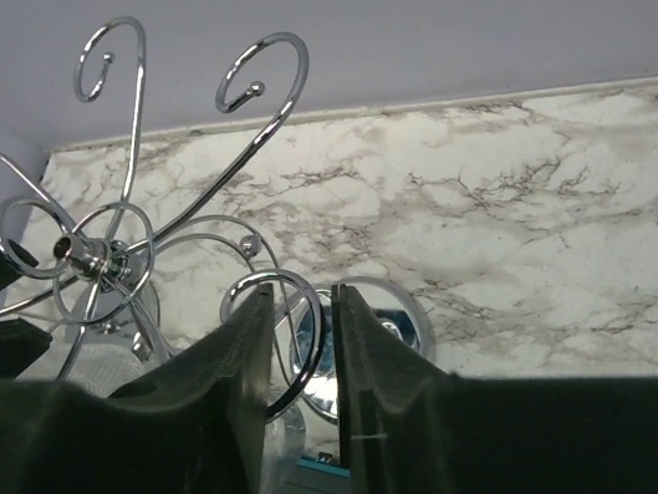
Tell me how far it is between the spot at pixel (x=50, y=90) and the spot at pixel (x=367, y=228). Give it in centimetres. A rough figure will do. Spell it out. fifty centimetres
Tell me how far it is between the spot at pixel (x=259, y=419) and the spot at pixel (x=266, y=54). Give it in centimetres. A rough figure will do. Spell it out. forty-nine centimetres
Tell me how far it is between the spot at pixel (x=324, y=247) and the spot at pixel (x=443, y=10). Give it in centimetres. A rough figure will do. Spell it out. twenty-seven centimetres
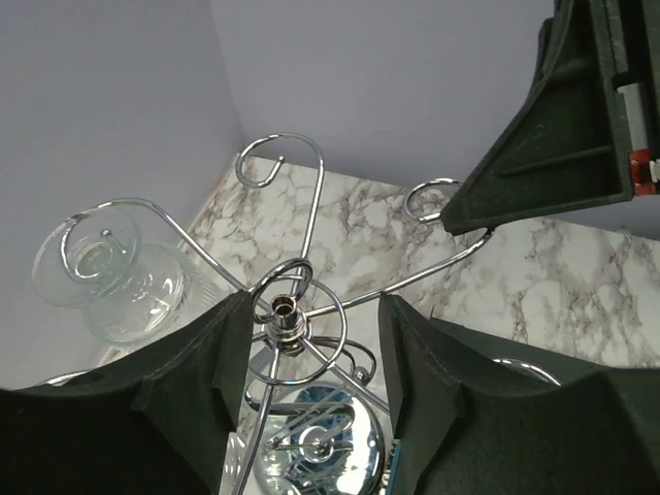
Tell me how far it is between the spot at pixel (x=364, y=306) and the spot at pixel (x=295, y=235). Give it in centimetres. A rough figure will do. Spell it out. sixteen centimetres
Tell me how far it is between the spot at pixel (x=189, y=447) and the spot at pixel (x=563, y=135). Give it in centimetres. A rough figure will do. Spell it out. nineteen centimetres
Tell me how far it is between the spot at pixel (x=75, y=159) and the spot at pixel (x=449, y=299). Give it in centimetres. A rough figure will do. Spell it out. forty-nine centimetres
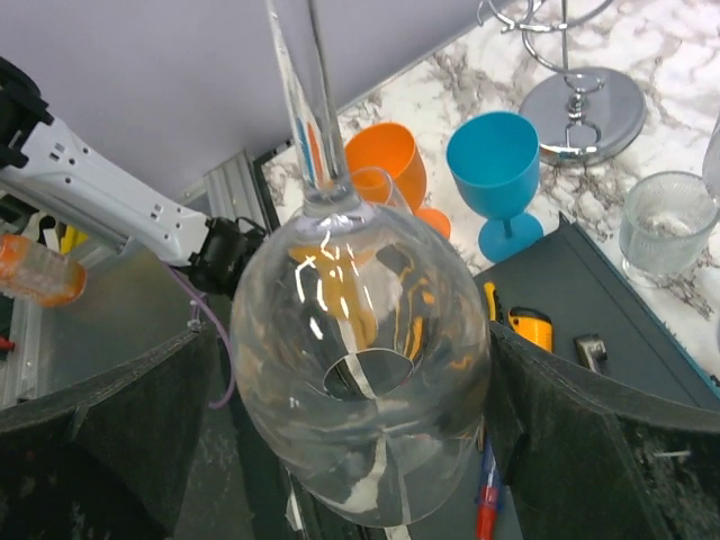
Tell me how far it is between the spot at pixel (x=68, y=63) and the spot at pixel (x=181, y=73). Give it in centimetres. A rough figure will do. Spell it out. fifteen centimetres
Tell me how far it is between the spot at pixel (x=417, y=102) and the spot at pixel (x=375, y=289). Give it in centimetres. A rough figure will do. Spell it out. sixty-six centimetres
Tell me how far it is between the spot at pixel (x=449, y=261) and the spot at pixel (x=332, y=200). Give it in centimetres. A rough figure will do. Spell it out. three centimetres
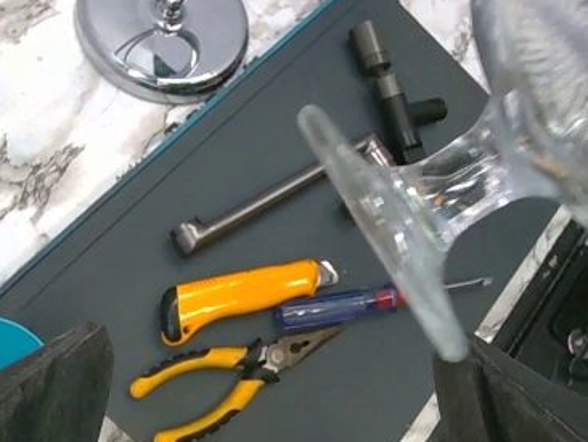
Tell me how far it is between the spot at pixel (x=232, y=396) and the spot at pixel (x=558, y=436). Give it in centimetres. A rough figure will do. Spell it out. thirty-seven centimetres
Tell me how far it is between the spot at pixel (x=32, y=232) and the spot at pixel (x=20, y=354). Give it in centimetres. A rough figure will do. Spell it out. eighteen centimetres
Tell me how far it is between the spot at pixel (x=156, y=214) and the spot at pixel (x=476, y=359). Give it in centimetres. A rough figure will do. Spell it out. thirty-eight centimetres
